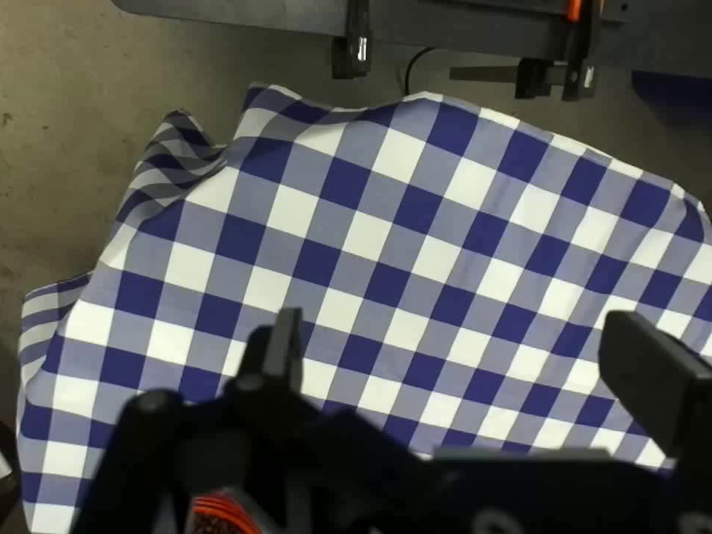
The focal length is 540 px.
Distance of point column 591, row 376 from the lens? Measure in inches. 27.7 inches.
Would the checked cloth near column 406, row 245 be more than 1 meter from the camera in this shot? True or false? False.
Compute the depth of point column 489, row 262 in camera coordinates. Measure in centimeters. 62.0 centimeters.
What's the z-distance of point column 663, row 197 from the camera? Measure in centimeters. 63.5 centimeters.
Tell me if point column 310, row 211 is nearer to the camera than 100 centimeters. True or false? True.
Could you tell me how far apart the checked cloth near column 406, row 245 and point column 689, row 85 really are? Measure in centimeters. 126.1 centimeters.
